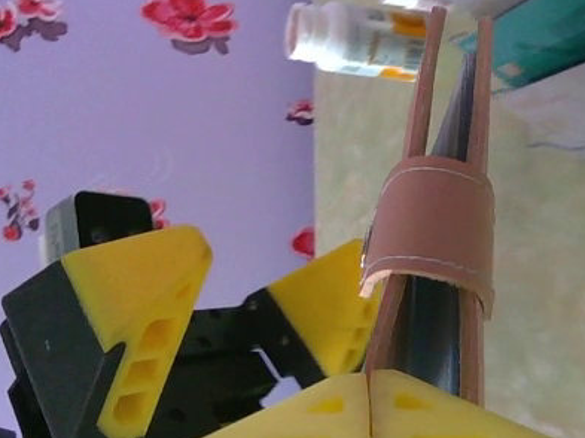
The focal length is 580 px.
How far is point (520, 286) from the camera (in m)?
0.34
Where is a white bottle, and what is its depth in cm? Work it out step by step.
Position in the image: (347, 36)
Opposite edges: (353, 74), (356, 4)
Apparent size = sqrt((356 - 353)**2 + (74 - 4)**2) = 70 px
True size ~ 5.0 cm
Depth = focal length * true size / apparent size = 580 * 5.0 / 70 = 41.4 cm
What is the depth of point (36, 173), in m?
0.66
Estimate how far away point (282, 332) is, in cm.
25.9
